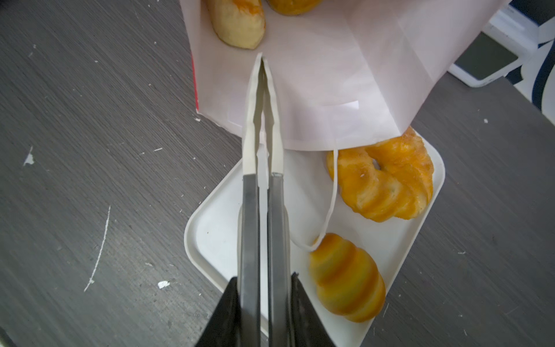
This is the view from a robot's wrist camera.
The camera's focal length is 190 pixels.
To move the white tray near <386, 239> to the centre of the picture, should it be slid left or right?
left
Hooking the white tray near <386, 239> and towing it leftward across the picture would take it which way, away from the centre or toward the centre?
toward the centre
